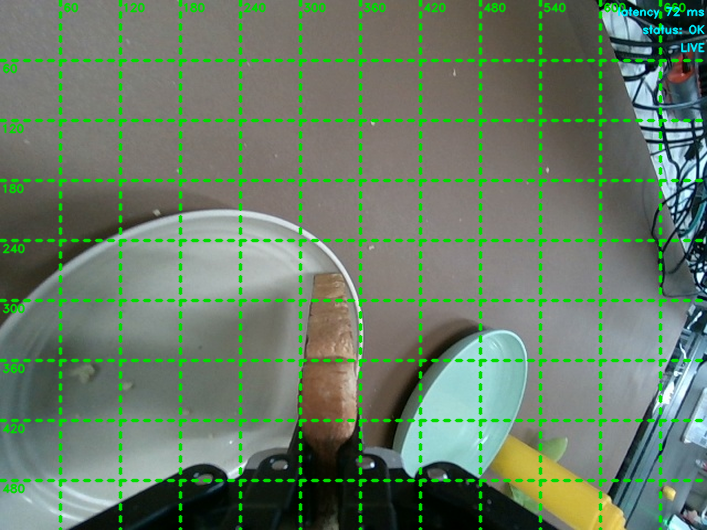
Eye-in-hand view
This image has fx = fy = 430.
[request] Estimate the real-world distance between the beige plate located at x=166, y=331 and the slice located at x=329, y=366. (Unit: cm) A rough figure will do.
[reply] 12 centimeters
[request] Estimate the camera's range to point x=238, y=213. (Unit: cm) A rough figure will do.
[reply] 21 centimeters
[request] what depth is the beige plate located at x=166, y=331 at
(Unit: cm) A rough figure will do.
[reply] 22 centimeters
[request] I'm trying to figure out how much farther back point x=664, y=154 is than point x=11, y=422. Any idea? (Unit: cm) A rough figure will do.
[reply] 45 centimeters
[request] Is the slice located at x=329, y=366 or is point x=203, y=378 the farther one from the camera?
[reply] point x=203, y=378
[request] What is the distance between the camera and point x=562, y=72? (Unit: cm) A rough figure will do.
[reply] 39 centimeters
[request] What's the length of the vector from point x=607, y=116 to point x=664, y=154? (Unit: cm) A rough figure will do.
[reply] 24 centimeters
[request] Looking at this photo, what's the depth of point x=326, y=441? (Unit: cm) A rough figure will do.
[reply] 13 centimeters
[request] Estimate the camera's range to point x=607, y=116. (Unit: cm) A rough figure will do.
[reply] 48 centimeters
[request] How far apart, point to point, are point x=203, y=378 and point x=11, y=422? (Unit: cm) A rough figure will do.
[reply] 8 centimeters
